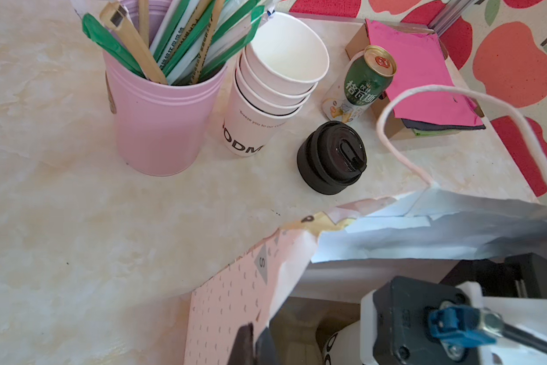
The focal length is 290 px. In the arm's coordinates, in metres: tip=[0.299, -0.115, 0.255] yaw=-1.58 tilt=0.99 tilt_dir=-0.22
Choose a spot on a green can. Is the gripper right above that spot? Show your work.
Green can: pixel (362, 84)
Going straight down, the gripper lands at: (177, 341)
Error right in the picture ≈ 0.220 m
Error up in the picture ≈ 0.301 m
Picture right, in the arm's axes = (cos(yaw), sin(yaw)) = (cos(-1.58), sin(-1.58)) = (-0.009, -1.000)
Picture up, in the arm's axes = (-sin(yaw), cos(yaw)) = (1.000, -0.009)
Move = error right × picture right + error up × picture up = 0.220 × (-0.009, -1.000) + 0.301 × (1.000, -0.009) = (0.299, -0.223) m
Target = tip + move = (0.299, -0.115) + (0.299, -0.223) = (0.598, -0.338) m
Distance to move = √(0.299² + (-0.223)²) = 0.373 m
Lined up (within 0.02 m)? 0.373 ≥ 0.02, so no
